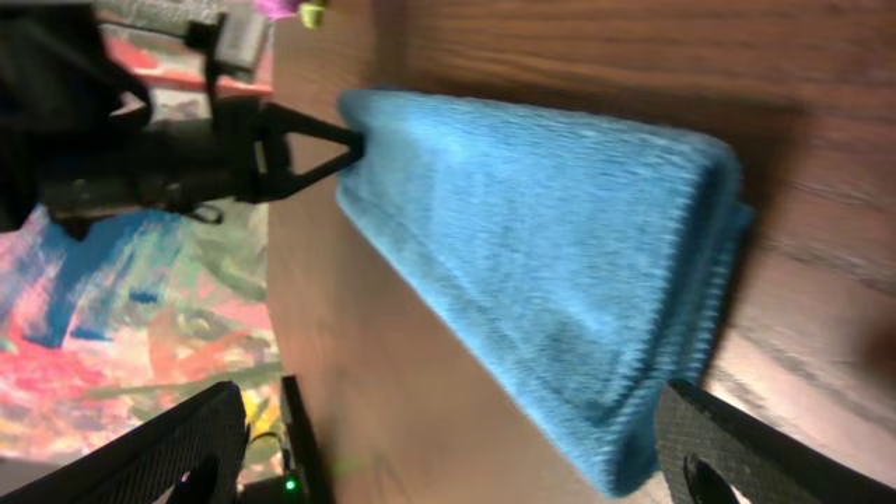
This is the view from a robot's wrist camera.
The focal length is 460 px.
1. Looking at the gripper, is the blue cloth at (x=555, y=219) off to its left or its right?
right
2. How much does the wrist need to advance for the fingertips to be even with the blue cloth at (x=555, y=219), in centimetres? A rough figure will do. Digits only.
7
